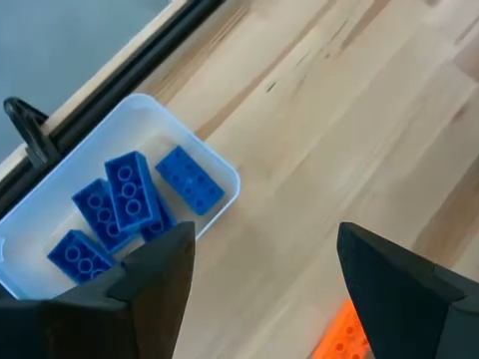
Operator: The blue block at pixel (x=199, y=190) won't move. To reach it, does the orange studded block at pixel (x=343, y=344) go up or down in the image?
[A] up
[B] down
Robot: A
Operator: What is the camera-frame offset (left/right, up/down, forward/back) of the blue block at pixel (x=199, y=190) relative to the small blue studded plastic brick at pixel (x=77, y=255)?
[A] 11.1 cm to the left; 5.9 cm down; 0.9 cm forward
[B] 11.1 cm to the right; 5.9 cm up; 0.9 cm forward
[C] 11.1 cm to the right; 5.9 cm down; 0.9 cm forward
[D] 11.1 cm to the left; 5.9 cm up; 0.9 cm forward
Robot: B
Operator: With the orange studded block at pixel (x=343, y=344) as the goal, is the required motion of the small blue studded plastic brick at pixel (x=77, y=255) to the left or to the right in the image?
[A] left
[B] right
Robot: B
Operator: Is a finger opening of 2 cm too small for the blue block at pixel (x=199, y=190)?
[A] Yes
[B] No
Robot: A
